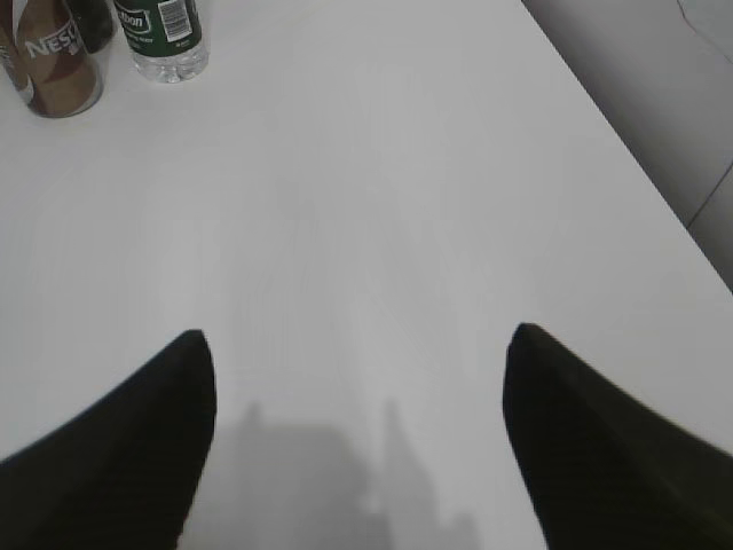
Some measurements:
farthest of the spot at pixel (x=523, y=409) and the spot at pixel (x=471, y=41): The spot at pixel (x=471, y=41)
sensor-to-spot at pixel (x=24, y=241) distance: 36.4 cm
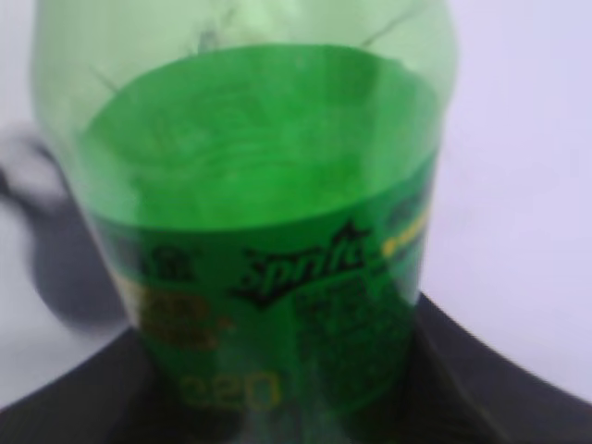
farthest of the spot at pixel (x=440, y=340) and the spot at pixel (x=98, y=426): The spot at pixel (x=440, y=340)
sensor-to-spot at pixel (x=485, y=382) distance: 6.9 cm
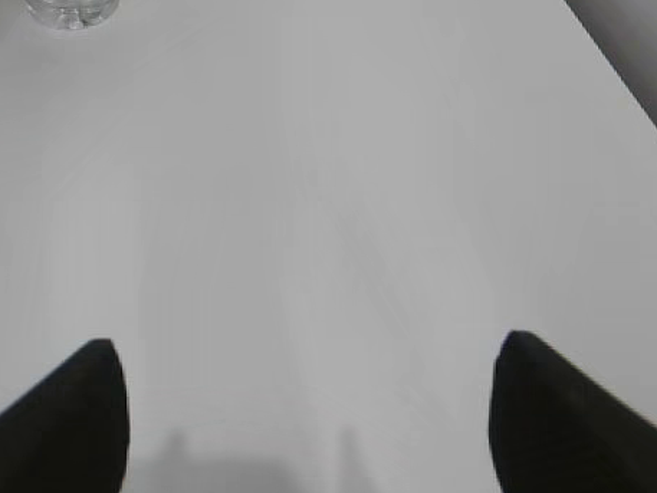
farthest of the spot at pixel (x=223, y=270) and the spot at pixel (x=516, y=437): The spot at pixel (x=223, y=270)
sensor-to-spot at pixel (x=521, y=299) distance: 35.0 cm
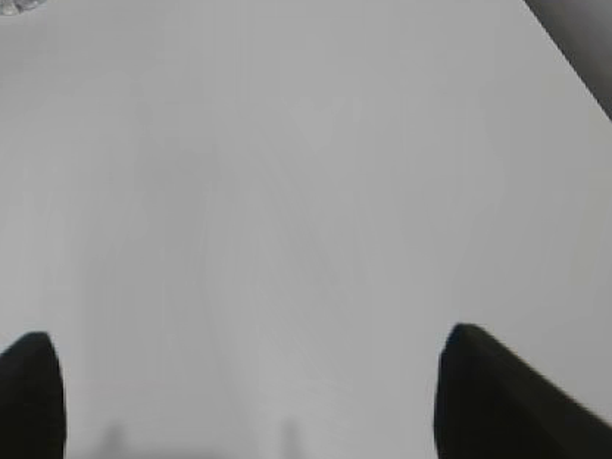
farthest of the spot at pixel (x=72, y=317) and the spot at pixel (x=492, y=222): The spot at pixel (x=492, y=222)
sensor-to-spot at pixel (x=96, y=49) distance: 43.6 cm
